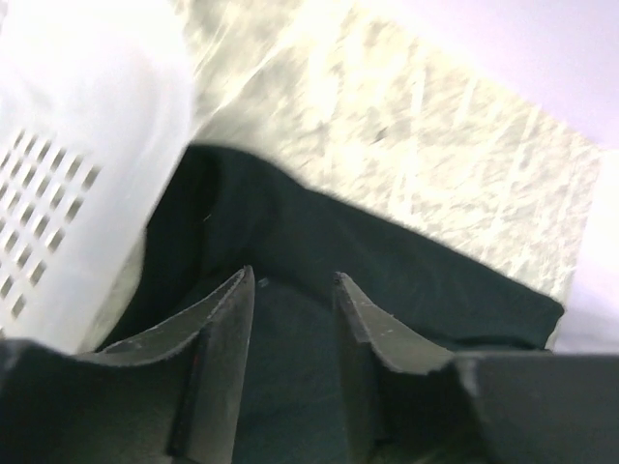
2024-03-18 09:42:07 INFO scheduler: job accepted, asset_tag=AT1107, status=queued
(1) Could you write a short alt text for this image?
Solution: Gripper's-eye view of dark fabric on a light surface beside a white container with holes.
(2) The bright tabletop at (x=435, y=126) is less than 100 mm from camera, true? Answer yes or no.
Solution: no
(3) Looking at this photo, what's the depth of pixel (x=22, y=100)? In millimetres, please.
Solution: 150
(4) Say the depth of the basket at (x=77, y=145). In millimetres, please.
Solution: 121
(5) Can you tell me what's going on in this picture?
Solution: Two dark gripper fingers hover over a dark piece of fabric spread on a pale surface, with a white perforated container on the left and a plain white object on the right.
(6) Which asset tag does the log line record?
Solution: The asset tag recorded is AT1107.
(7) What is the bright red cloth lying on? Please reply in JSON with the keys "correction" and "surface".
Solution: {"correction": "The cloth is not bright red; it is a dark, nearly black green.", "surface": "a pale, streaky surface"}
